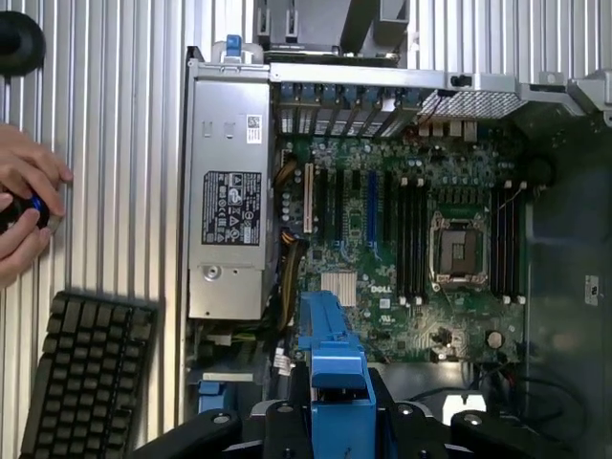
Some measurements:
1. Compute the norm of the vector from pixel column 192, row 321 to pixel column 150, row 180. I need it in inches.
About 9.2 in
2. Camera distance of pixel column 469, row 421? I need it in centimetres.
About 9.3 cm
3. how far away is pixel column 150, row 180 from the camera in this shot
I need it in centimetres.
About 48.6 cm
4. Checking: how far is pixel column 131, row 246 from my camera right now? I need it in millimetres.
About 483 mm
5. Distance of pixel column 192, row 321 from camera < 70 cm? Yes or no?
Yes
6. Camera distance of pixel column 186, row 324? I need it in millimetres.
About 325 mm
